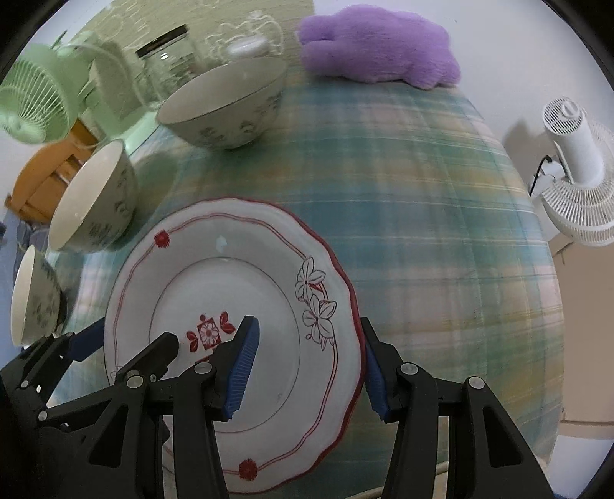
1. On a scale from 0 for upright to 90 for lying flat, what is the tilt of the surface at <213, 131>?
17°
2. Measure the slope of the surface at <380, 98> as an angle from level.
0°
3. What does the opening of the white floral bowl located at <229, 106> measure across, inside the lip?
0.11 m
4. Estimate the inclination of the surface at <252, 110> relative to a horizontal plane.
74°
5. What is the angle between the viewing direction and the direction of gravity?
26°
